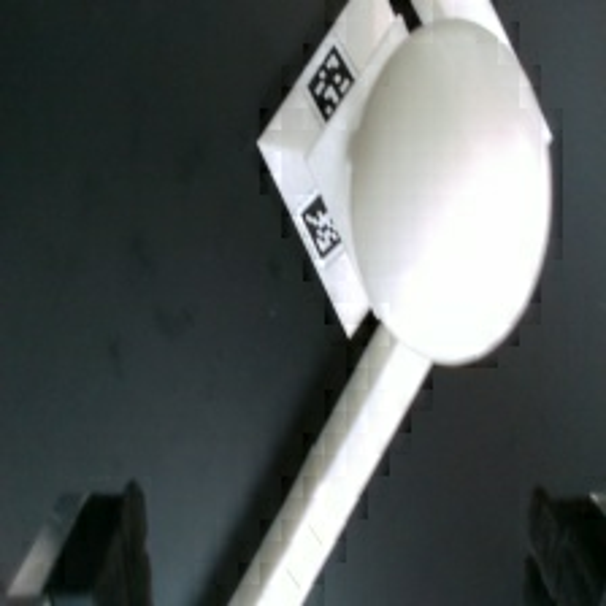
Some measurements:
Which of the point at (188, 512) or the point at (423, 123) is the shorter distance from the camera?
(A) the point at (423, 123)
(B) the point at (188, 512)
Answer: A
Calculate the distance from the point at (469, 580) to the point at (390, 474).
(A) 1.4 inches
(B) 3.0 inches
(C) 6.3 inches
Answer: B
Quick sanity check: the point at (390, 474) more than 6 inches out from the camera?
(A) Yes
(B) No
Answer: A
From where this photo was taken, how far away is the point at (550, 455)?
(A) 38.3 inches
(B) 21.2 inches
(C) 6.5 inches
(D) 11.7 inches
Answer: D
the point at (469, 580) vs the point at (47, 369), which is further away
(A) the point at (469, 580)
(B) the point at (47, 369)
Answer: A
